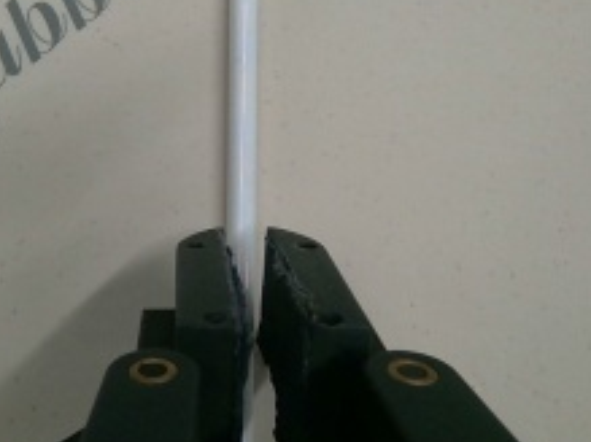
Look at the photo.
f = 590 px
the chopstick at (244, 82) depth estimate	13.7 centimeters
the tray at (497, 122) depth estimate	15.6 centimeters
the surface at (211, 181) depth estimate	12.6 centimeters
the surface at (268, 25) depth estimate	14.7 centimeters
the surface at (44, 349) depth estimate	10.3 centimeters
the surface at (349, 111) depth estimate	14.4 centimeters
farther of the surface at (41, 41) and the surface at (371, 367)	the surface at (41, 41)
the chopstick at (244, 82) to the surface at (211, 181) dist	2.7 centimeters
